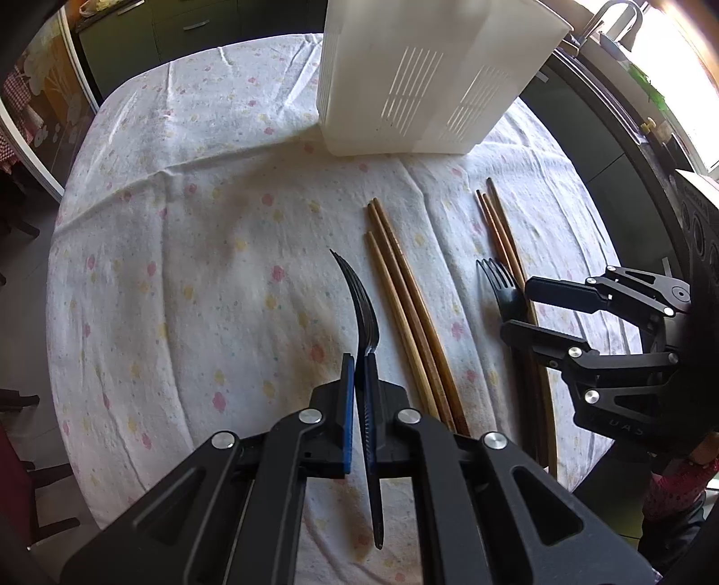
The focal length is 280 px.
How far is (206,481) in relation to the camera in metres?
0.048

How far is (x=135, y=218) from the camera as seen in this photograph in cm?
14.1

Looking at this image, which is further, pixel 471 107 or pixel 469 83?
pixel 471 107

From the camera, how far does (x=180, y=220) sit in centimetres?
14.7

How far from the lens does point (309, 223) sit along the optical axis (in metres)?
0.163

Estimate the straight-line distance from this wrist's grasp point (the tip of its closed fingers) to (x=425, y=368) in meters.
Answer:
0.044

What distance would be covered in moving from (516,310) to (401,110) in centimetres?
15.1

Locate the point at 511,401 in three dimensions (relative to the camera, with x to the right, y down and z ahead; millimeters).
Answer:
(105, 72, 156)

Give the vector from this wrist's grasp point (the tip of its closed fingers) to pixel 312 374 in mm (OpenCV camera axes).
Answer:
(-23, 7, 9)

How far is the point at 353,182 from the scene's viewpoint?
0.578ft

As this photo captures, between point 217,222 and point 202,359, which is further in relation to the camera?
point 217,222

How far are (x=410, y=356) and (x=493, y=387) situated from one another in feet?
0.210

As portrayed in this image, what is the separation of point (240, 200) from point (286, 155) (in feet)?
0.159

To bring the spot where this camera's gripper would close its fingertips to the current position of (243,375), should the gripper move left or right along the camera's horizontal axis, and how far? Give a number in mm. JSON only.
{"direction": "left", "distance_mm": 59}

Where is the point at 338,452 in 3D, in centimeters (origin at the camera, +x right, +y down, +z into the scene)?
(-0.5, 4.4, 6.8)

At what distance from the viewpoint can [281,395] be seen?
13.4cm

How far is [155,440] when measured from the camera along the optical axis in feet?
0.361

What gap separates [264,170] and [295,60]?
0.590 feet

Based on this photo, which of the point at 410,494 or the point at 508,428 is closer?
the point at 410,494

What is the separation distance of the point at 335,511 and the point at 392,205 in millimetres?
193

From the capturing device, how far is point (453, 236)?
7.10 inches

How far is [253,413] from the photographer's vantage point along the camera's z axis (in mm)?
128

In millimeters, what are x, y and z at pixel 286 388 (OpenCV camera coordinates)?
(-37, 48, 135)

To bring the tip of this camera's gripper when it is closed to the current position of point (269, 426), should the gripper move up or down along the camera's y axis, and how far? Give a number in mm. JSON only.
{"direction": "down", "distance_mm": 34}

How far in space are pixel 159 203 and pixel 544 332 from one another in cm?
25.2
